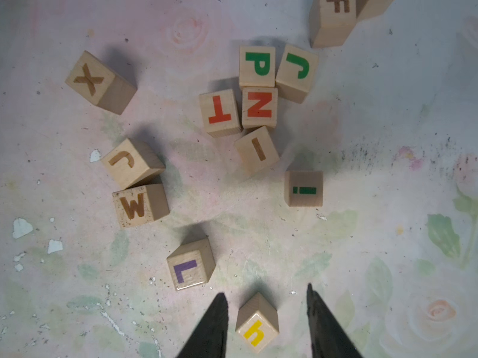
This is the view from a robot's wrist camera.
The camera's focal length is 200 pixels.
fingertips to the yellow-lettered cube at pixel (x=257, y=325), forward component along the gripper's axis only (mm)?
46

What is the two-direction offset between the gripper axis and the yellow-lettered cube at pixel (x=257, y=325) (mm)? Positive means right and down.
[-5, 98]

